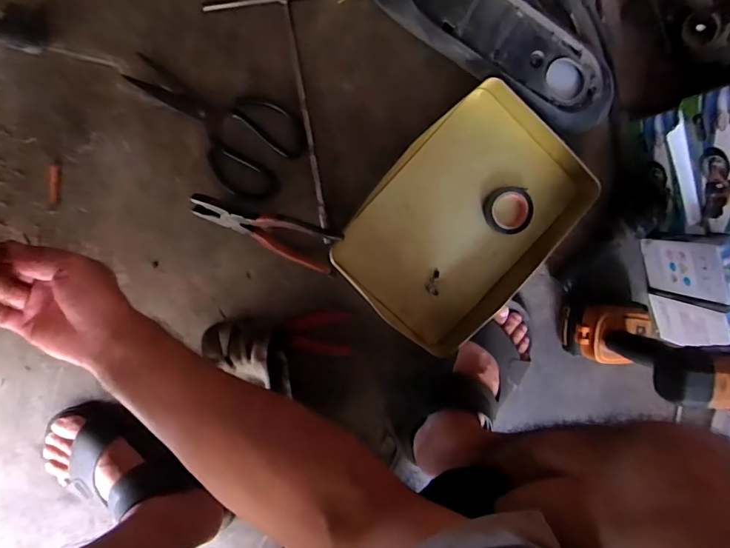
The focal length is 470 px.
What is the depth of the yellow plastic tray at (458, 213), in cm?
61.2
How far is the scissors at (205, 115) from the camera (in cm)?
58.0
